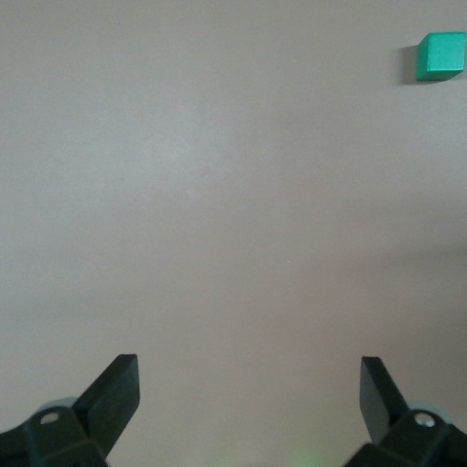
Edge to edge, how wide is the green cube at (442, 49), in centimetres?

About 5.9cm.

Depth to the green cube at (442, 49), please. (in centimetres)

About 49.6cm.

